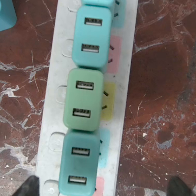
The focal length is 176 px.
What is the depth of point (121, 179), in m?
0.196
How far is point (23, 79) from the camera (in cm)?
20.0
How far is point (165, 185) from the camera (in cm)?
19.6
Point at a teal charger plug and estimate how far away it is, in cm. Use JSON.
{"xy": [79, 164], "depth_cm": 12.1}
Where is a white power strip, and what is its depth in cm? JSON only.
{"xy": [121, 116], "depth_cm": 16.8}
